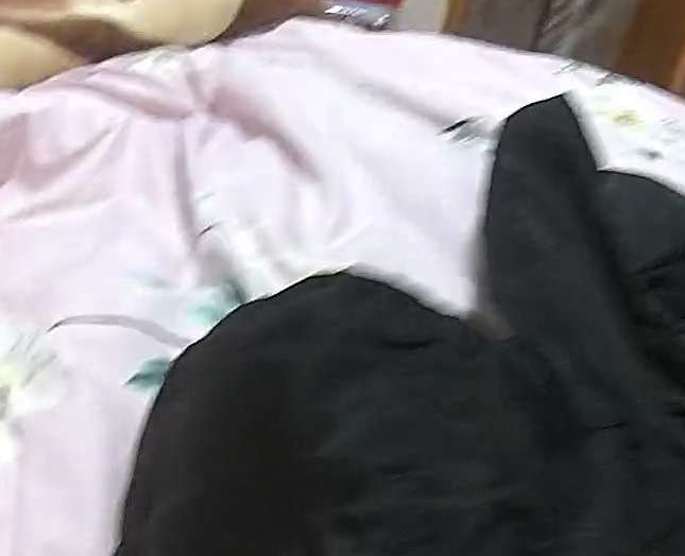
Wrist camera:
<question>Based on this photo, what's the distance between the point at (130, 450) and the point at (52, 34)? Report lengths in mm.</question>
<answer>603mm</answer>
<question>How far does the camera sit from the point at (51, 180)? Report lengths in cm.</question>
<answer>44.5cm</answer>
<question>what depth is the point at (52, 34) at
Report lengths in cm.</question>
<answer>66.2cm</answer>
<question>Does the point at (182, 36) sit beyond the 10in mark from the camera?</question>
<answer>Yes</answer>
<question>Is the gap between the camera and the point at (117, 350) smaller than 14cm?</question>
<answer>No</answer>
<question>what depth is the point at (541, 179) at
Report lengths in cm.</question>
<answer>36.1cm</answer>
